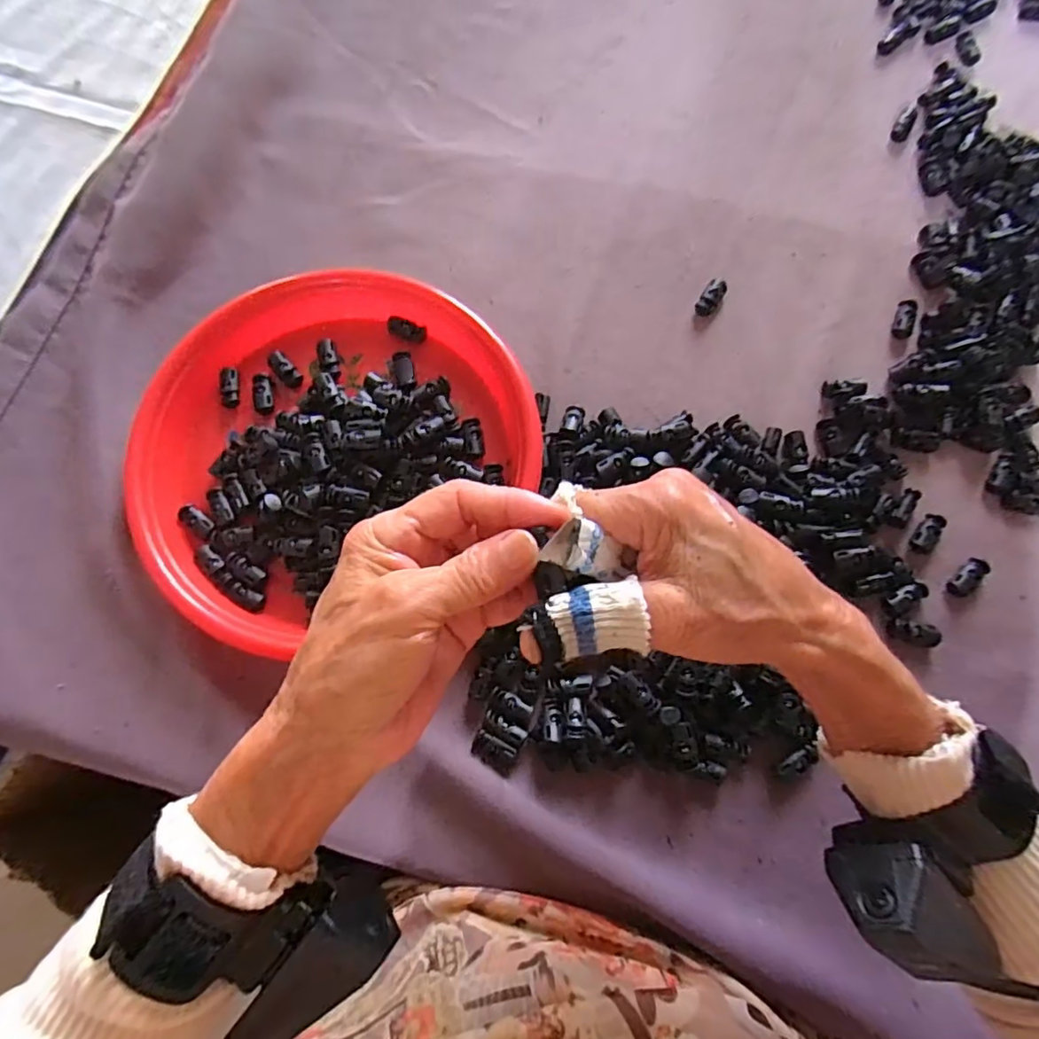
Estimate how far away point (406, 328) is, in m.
0.40
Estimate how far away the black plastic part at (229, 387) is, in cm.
39.4
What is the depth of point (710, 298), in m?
0.41
